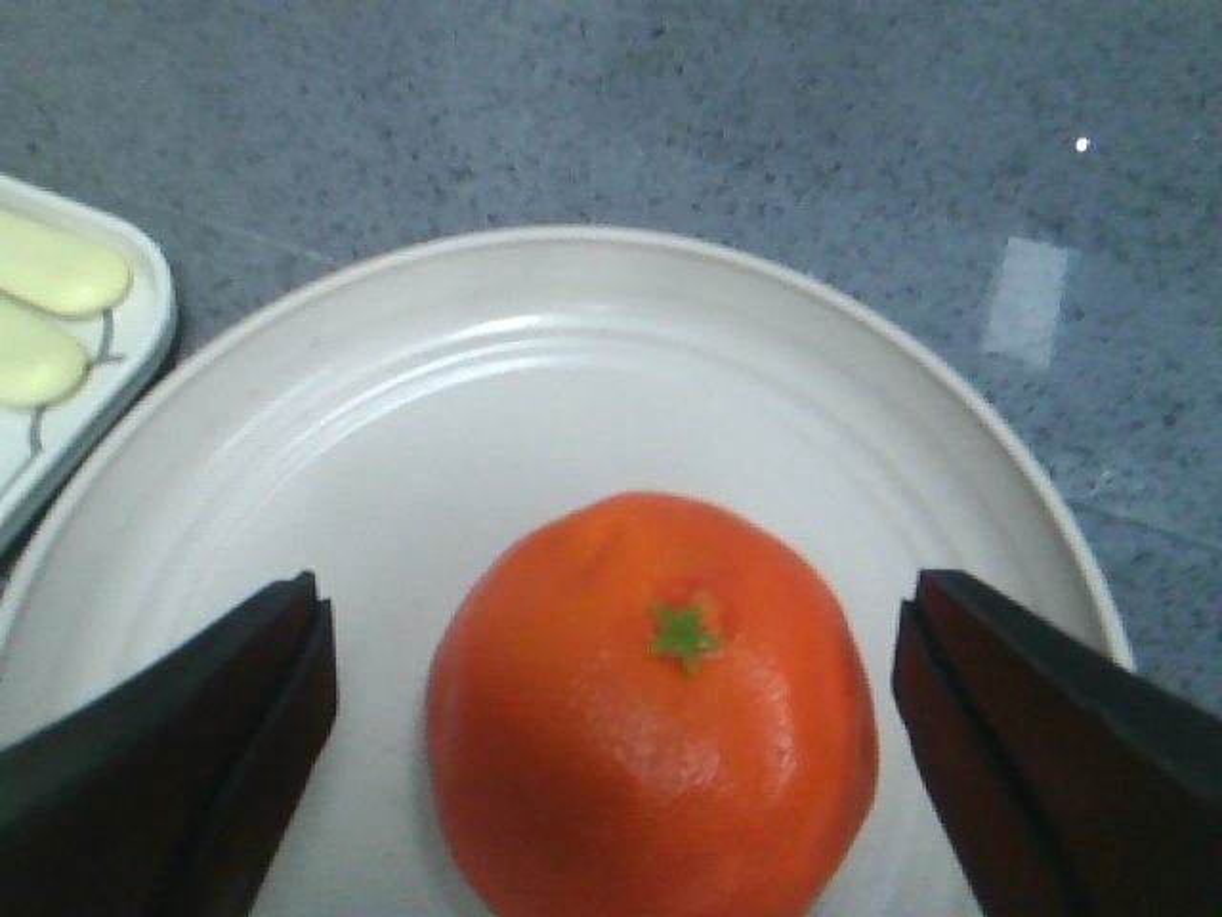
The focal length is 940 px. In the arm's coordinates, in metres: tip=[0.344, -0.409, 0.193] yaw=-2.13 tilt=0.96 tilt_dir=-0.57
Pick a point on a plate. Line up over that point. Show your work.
Plate: at (461, 390)
Spot straight below the gripper: (605, 708)
Gap right in the image ≈ -0.030 m
Gap up in the image ≈ 0.082 m
Image right, in the arm's axes = (cos(yaw), sin(yaw)) = (cos(-2.13), sin(-2.13)) = (-0.531, -0.848)
Image up, in the arm's axes = (-sin(yaw), cos(yaw)) = (0.848, -0.531)
Move = gap right × image right + gap up × image up = -0.030 × (-0.531, -0.848) + 0.082 × (0.848, -0.531) = (0.085, -0.018) m
New position = tip + move = (0.344, -0.409) + (0.085, -0.018) = (0.429, -0.427) m
Distance to move = √(0.085² + (-0.018)²) = 0.087 m
Lined up to begin with (within 0.02 m)? 0.087 ≥ 0.02, so no
